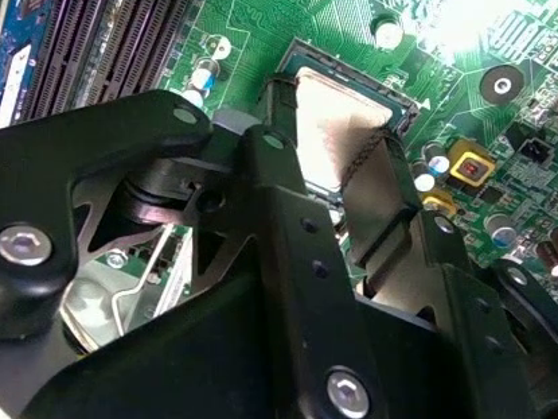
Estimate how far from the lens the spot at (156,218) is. Its depth is about 111 millimetres.
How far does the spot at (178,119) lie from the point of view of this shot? It's roughly 106 millimetres from the lens.
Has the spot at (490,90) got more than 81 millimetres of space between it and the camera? Yes
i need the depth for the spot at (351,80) Its depth is about 149 millimetres.
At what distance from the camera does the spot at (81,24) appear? Approximately 140 millimetres.
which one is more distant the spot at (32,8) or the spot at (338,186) Farther: the spot at (338,186)
